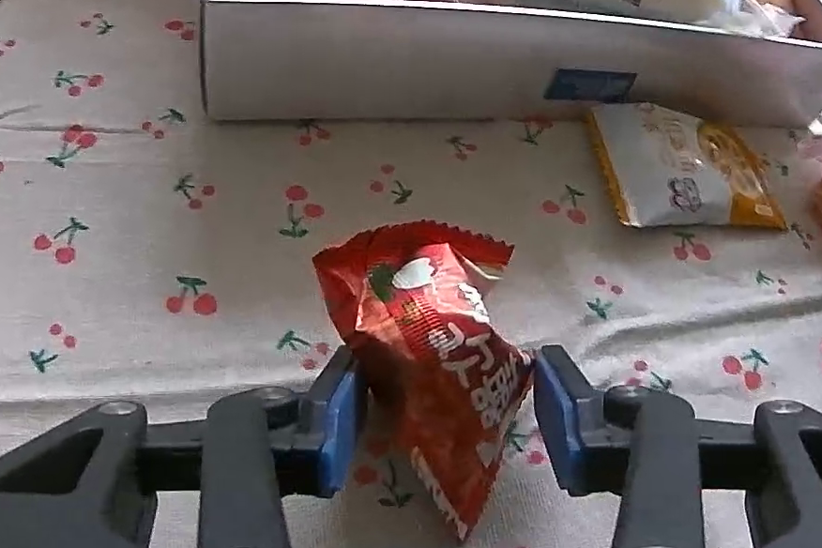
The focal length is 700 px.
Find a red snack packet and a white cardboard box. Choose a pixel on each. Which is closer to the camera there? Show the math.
Red snack packet: at (433, 342), depth ≈ 13.1 cm
White cardboard box: at (418, 70), depth ≈ 21.0 cm
Compare the depths: 13.1 < 21.0
Answer: red snack packet
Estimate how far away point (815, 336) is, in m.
0.207
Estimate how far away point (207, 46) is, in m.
0.185
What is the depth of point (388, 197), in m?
0.208
